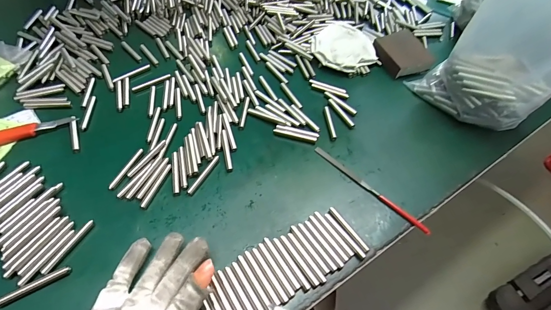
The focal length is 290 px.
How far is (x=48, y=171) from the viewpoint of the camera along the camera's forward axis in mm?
332

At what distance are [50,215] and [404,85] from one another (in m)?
0.501

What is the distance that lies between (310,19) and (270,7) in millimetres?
80

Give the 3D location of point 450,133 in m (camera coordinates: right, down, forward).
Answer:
(0.259, -0.032, 0.425)

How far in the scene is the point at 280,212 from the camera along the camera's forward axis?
12.54 inches

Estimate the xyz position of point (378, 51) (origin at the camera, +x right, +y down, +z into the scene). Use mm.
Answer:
(173, -174, 479)

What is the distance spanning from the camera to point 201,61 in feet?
1.481

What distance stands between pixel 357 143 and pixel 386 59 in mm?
173

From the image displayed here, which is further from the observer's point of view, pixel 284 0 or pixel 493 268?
pixel 493 268

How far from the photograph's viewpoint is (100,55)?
457 mm

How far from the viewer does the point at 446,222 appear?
1373mm

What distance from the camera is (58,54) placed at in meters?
0.443

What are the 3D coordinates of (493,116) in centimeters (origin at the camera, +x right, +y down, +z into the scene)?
(29.4, -5.2, 38.5)

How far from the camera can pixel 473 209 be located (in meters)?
1.237

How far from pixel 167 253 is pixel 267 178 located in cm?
13.6

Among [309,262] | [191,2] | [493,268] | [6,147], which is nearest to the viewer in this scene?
[309,262]

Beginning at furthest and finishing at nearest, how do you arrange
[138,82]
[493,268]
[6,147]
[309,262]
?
[493,268] → [138,82] → [6,147] → [309,262]

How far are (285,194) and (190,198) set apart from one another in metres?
0.109

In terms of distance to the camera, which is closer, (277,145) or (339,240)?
(339,240)

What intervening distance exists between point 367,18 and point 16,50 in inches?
24.18

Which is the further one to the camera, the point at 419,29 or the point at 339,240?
the point at 419,29

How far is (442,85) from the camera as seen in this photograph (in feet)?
1.383

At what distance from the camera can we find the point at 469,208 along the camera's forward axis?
1253 mm
